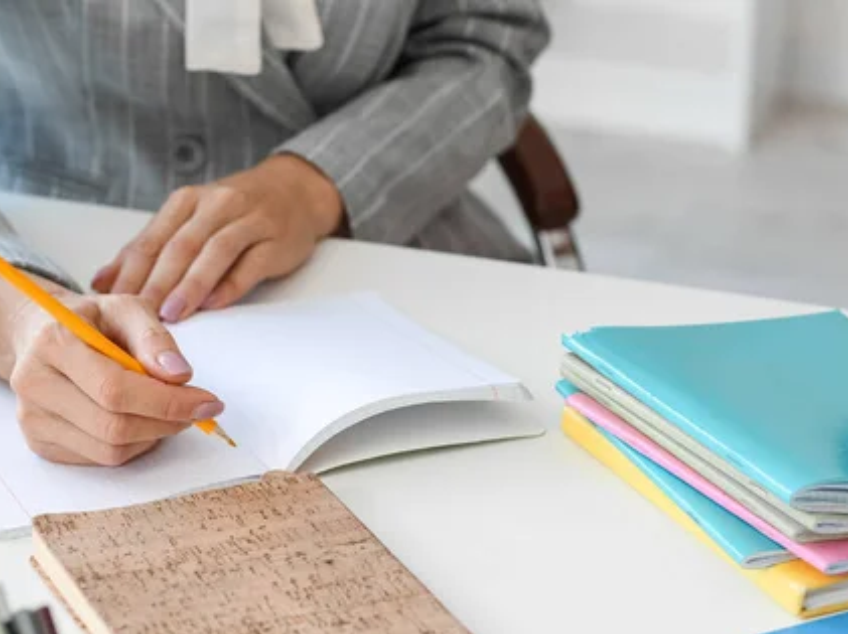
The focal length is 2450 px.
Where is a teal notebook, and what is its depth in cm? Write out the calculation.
Pixel: (701, 508)
Endpoints: (556, 389), (776, 564)
Size in pixels = √((776 - 556)² + (564 - 389)²) = 281 px
True size ≈ 12.2 cm
Depth = focal length · true size / size in pixels = 2450 · 12.2 / 281 = 106.4 cm
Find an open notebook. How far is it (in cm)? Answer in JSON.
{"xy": [266, 397], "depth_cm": 118.6}
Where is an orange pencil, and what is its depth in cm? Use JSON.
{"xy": [65, 314], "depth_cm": 116.4}
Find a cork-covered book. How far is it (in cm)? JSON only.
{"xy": [270, 606], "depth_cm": 100.4}
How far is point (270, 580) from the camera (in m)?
1.023
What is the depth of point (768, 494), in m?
1.053
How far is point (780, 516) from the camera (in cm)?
105.0
